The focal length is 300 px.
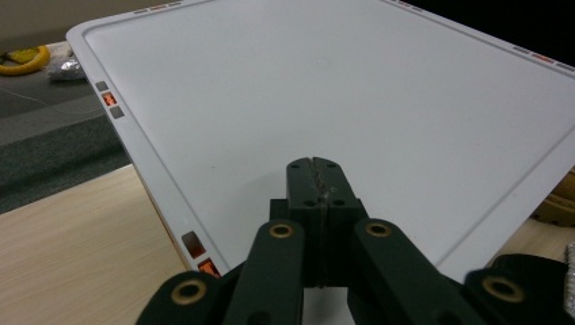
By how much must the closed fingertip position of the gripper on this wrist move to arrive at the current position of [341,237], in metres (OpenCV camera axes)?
(0.004, 0.012, -0.037)

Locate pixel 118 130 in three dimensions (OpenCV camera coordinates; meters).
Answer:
(-0.075, -0.014, 0.131)

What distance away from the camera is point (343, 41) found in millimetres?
200

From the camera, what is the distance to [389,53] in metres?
0.191

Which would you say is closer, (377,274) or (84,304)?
(377,274)

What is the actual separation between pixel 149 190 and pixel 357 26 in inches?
7.27

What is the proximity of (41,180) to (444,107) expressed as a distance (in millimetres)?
1371

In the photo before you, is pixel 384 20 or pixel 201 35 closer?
pixel 201 35

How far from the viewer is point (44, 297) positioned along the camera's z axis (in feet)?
0.790

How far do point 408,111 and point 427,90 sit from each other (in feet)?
0.086

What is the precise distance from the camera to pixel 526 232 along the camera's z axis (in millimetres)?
300

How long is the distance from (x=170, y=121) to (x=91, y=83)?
54mm

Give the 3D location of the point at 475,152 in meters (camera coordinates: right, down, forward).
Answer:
(0.086, -0.005, 0.134)

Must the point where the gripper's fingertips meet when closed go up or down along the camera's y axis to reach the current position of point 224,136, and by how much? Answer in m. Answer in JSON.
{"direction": "up", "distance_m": 0.020}

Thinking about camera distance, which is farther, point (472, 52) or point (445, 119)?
point (472, 52)

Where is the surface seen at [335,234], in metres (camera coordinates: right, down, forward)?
(0.013, 0.019, 0.077)

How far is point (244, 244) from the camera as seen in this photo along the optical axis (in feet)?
0.318

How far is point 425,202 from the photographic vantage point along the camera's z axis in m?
0.114

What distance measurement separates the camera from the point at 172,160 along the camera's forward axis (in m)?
0.123

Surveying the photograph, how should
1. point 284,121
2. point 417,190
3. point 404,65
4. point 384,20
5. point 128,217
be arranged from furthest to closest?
point 128,217 > point 384,20 > point 404,65 > point 284,121 > point 417,190

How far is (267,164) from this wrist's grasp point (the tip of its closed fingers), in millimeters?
22

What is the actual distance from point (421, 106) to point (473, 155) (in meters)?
0.038

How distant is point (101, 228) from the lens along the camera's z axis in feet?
0.934

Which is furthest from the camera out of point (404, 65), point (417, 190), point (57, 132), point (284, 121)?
point (57, 132)

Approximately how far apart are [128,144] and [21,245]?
243 mm

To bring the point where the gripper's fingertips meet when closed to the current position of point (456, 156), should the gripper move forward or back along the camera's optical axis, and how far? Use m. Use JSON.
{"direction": "forward", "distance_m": 0.018}

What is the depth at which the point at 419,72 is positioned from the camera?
0.582 ft
